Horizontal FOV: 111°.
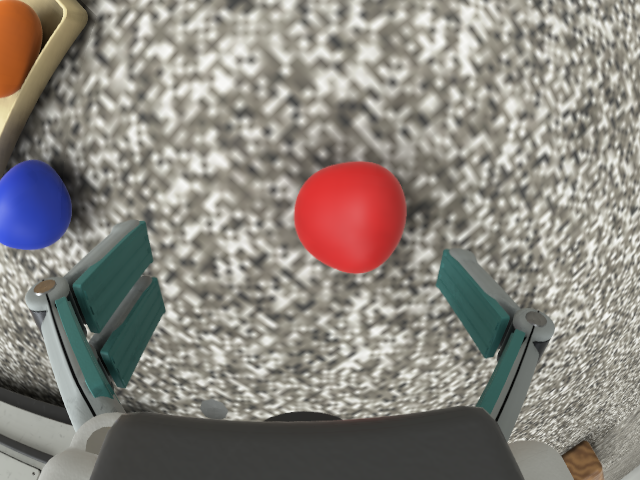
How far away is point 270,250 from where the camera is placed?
28.3 centimetres

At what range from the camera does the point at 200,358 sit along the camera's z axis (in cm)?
33.8

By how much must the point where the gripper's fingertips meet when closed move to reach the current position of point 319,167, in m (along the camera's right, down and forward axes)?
(0.009, -0.068, 0.122)

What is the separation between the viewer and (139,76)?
0.209 m

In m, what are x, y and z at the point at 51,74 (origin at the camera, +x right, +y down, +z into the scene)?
(-0.228, -0.140, 0.190)

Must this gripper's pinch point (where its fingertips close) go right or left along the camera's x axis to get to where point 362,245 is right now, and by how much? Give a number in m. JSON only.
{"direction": "right", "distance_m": 0.035}

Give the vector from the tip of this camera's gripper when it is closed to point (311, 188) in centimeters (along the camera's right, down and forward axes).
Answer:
(0.3, -4.5, 8.2)

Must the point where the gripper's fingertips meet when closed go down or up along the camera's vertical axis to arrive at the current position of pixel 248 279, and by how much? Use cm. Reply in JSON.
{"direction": "down", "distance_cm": 2.4}

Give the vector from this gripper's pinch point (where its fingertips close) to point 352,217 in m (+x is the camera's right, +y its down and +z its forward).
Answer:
(0.028, -0.025, 0.063)

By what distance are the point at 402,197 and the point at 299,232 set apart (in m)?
0.073

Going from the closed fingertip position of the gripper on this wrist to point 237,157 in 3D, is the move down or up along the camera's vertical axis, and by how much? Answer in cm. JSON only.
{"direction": "up", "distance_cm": 7.6}

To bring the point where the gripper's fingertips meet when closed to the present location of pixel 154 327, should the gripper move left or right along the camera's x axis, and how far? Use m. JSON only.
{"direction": "left", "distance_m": 0.060}

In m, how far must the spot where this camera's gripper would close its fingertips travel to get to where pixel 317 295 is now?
0.180

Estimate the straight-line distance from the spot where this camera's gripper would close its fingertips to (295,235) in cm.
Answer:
14.8

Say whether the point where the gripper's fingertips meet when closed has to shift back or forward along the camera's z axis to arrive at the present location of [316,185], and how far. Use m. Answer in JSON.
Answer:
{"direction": "forward", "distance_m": 0.080}

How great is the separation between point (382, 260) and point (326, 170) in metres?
0.070

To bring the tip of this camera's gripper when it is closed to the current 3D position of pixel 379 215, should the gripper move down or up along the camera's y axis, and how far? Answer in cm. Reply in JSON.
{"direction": "up", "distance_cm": 2.6}

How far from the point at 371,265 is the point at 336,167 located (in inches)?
2.67

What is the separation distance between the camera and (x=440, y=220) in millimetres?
281

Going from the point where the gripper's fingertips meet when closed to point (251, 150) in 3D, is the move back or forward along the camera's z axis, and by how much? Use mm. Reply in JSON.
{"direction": "forward", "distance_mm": 112}
